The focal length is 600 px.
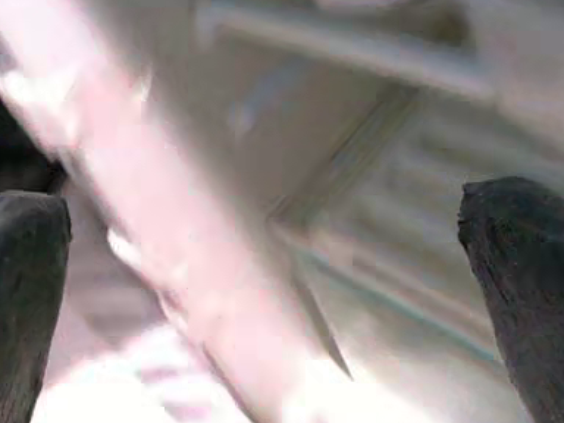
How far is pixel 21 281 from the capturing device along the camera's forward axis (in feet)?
0.250

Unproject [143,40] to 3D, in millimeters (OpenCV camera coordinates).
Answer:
(-66, -81, 268)

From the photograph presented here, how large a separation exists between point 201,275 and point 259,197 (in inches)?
2.43

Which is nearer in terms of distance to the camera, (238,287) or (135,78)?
(135,78)

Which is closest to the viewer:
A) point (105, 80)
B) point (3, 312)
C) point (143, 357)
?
point (3, 312)

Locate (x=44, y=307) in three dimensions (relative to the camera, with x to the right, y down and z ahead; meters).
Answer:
(-0.036, 0.014, 0.086)

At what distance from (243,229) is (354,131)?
0.348 ft

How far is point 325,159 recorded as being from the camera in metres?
0.405

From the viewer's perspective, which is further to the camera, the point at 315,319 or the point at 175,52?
the point at 315,319

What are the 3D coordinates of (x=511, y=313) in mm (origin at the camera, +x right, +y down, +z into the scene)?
(34, 15, 90)

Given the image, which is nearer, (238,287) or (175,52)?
(175,52)

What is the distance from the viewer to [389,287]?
1.080 feet

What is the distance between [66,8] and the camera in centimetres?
23.5

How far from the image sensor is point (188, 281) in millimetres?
369

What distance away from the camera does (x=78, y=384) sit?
90.3 centimetres

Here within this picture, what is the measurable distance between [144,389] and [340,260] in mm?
622

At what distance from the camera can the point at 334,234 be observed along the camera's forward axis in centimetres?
36.1

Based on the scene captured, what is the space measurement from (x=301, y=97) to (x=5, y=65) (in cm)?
18.8

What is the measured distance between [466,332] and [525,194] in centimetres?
22.6

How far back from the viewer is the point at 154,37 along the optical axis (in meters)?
0.272

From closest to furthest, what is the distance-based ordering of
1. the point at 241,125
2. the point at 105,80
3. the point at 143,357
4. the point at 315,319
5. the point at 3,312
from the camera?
1. the point at 3,312
2. the point at 105,80
3. the point at 241,125
4. the point at 315,319
5. the point at 143,357

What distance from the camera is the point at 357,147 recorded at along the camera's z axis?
40.3 centimetres

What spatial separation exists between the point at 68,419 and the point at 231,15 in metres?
0.792
